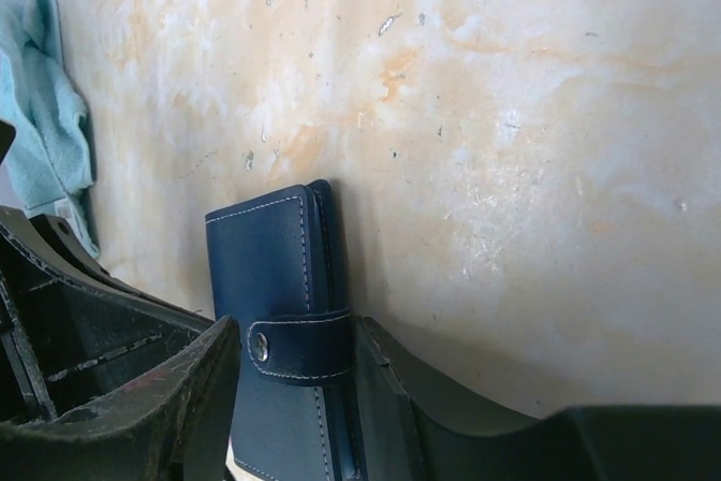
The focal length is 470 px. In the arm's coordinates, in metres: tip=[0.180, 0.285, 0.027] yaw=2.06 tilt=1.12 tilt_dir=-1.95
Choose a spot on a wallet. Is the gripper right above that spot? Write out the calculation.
Wallet: at (275, 235)
Going straight down, the gripper lands at: (299, 324)
Error right in the image ≈ -0.015 m
Error up in the image ≈ 0.027 m
Image right, in the arm's axes = (cos(yaw), sin(yaw)) = (cos(2.06), sin(2.06)) = (-0.470, 0.883)
Image up, in the arm's axes = (-sin(yaw), cos(yaw)) = (-0.883, -0.470)
Move = error right × image right + error up × image up = -0.015 × (-0.470, 0.883) + 0.027 × (-0.883, -0.470) = (-0.017, -0.026) m
Target = tip + move = (0.180, 0.285) + (-0.017, -0.026) = (0.163, 0.259) m
Length of the move = √((-0.017)² + (-0.026)²) = 0.031 m
Lined up (within 0.02 m)? 0.031 ≥ 0.02, so no
